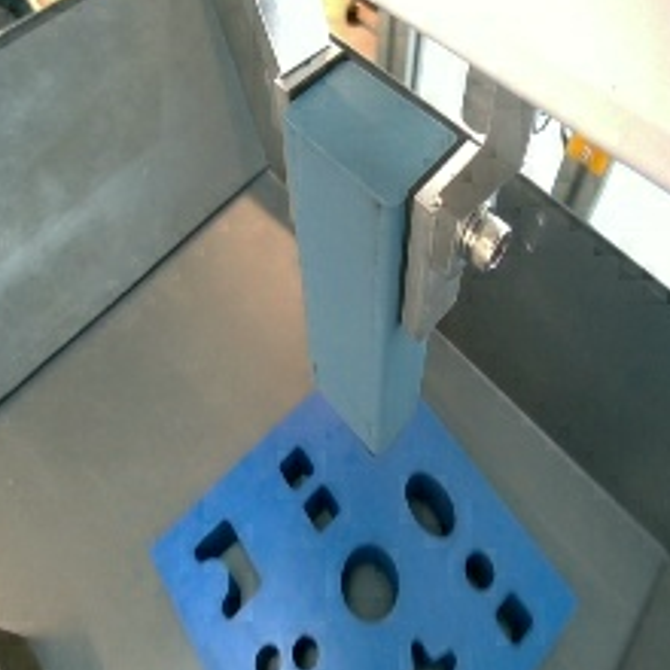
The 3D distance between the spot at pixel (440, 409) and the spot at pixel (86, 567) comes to 33.2 centimetres.
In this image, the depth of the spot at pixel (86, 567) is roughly 40.0 centimetres.
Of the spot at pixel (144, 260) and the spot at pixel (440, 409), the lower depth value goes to the spot at pixel (440, 409).
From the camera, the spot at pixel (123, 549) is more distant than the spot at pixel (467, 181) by 30.1 centimetres.
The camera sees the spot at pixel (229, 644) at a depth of 32.8 centimetres.
